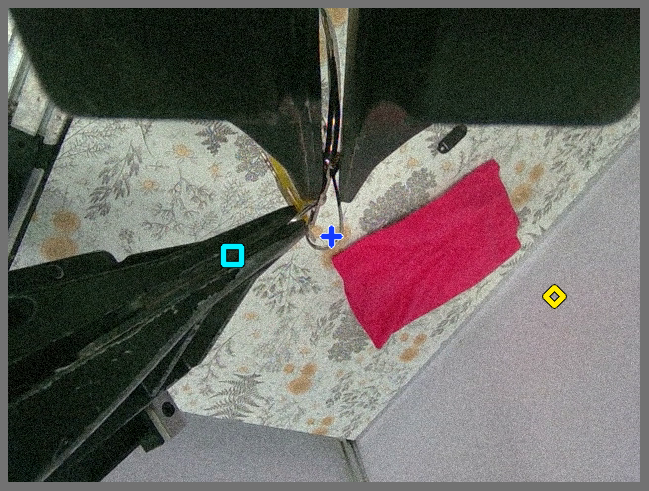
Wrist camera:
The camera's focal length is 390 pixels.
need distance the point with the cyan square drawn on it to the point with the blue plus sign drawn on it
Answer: ~44.5 cm
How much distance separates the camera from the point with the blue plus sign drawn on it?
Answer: ~56.1 cm
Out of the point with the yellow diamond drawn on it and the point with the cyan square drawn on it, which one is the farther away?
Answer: The point with the yellow diamond drawn on it
